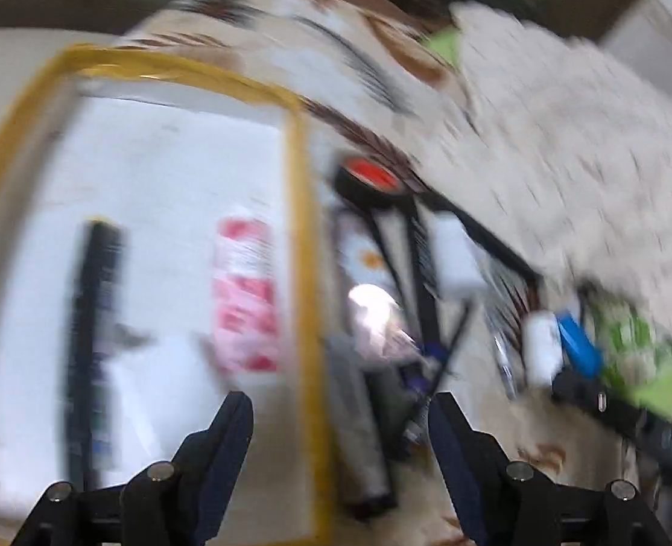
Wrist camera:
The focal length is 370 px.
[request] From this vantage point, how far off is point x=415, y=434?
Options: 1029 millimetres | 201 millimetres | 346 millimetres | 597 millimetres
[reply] 201 millimetres
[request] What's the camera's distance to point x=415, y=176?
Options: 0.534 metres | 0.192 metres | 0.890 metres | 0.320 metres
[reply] 0.320 metres
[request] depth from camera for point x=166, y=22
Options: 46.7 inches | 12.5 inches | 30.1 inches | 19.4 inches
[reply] 12.5 inches
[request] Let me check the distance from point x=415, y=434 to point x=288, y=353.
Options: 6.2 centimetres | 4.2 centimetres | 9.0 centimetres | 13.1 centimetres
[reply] 9.0 centimetres
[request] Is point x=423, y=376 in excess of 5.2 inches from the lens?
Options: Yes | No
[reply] Yes
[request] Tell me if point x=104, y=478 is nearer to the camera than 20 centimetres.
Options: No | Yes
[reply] Yes
